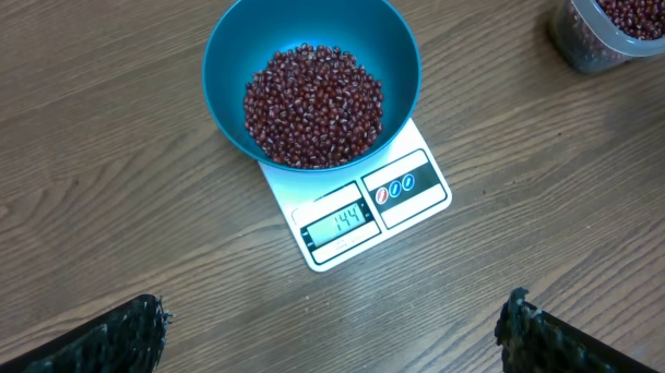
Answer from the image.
**Between the surface at (x=225, y=316) and the surface at (x=592, y=109), which is nearer the lens? Reply in plain English.**
The surface at (x=225, y=316) is nearer.

**Would you say the surface at (x=177, y=53) or the surface at (x=287, y=303) is farther from the camera? Reply in plain English.**
That's the surface at (x=177, y=53).

**Find the distance between the surface at (x=97, y=92) and the surface at (x=177, y=53). Reply in plain English.**
It's about 9.3 centimetres.

**Determine the distance from the surface at (x=225, y=316) to the surface at (x=287, y=303). Reply in plain English.**
Estimated: 5.8 centimetres.

**Need depth of the surface at (x=554, y=16) from the camera. Reply in plain English.**
That's 38.0 centimetres.

